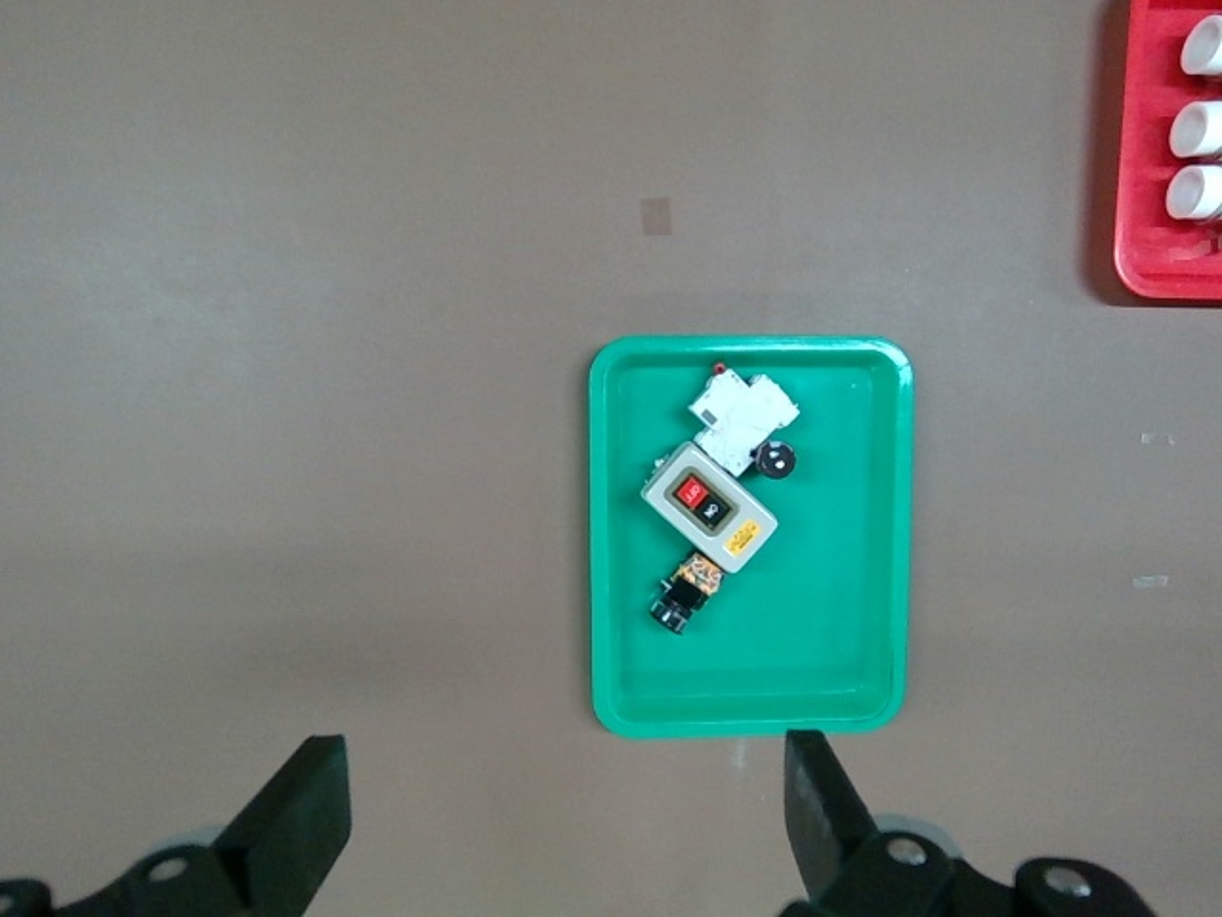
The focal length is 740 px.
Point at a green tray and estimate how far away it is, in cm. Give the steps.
Pixel: (799, 644)
Edge pixels: (750, 339), (750, 732)
Size in pixels = 732 - 339 = 393 px
True size ~ 32.6 cm
Depth = focal length * true size / size in pixels = 740 * 32.6 / 393 = 61.4 cm
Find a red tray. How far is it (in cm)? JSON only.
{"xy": [1169, 258], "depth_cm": 62.0}
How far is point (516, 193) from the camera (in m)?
0.592
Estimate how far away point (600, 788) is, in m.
0.642
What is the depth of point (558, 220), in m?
0.596
